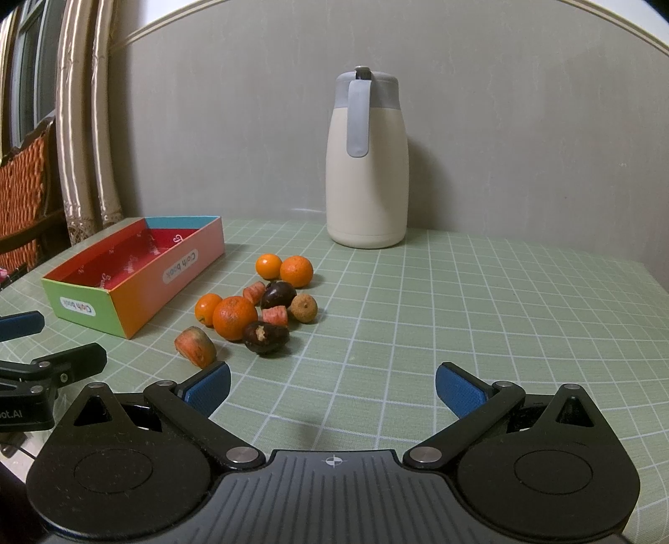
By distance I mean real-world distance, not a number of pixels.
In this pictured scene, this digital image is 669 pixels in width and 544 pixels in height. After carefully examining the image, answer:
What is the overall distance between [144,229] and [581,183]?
2.683 ft

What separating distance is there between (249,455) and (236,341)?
23.5 cm

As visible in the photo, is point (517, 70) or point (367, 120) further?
point (517, 70)

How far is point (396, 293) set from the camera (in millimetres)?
357

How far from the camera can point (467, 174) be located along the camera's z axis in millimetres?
514

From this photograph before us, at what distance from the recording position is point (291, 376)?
242 millimetres

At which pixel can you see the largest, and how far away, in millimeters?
[233, 317], 266 millimeters

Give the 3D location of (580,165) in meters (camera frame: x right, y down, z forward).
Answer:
(0.476, -0.239, 0.427)

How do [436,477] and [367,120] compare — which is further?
[367,120]

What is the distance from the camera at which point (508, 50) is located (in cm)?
37.6

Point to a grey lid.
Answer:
(385,92)

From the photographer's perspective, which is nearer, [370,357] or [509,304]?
[370,357]

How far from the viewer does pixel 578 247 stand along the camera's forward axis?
0.49 metres

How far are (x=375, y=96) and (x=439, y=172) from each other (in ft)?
0.71

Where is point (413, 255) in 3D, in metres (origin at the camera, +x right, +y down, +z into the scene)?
(0.120, -0.051, 0.453)

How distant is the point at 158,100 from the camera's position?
595 mm

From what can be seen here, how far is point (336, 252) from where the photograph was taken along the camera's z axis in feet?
1.52

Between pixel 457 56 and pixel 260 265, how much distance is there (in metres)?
0.50

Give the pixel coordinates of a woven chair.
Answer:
[21, 196]

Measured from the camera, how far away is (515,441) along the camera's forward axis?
0.182ft
